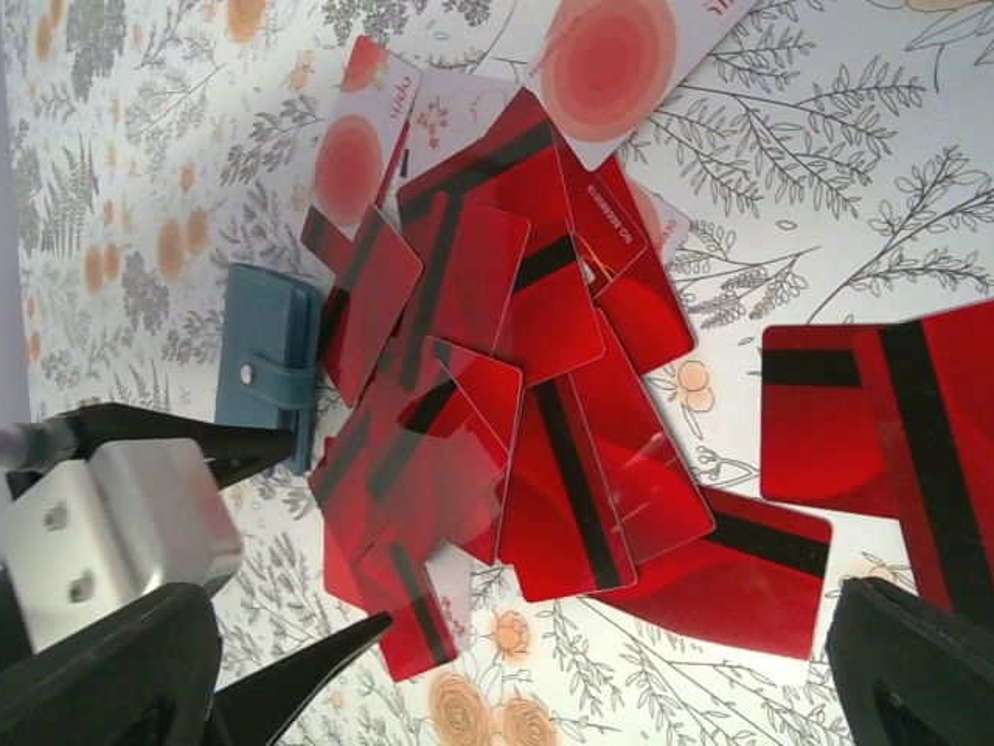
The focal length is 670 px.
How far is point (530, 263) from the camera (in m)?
0.255
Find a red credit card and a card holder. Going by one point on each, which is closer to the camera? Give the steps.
Red credit card: at (662, 508), depth: about 22.7 cm
Card holder: at (274, 303), depth: about 34.2 cm
Comparison: 22.7 < 34.2
Closer: red credit card
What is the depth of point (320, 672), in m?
0.222
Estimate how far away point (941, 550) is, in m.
0.175
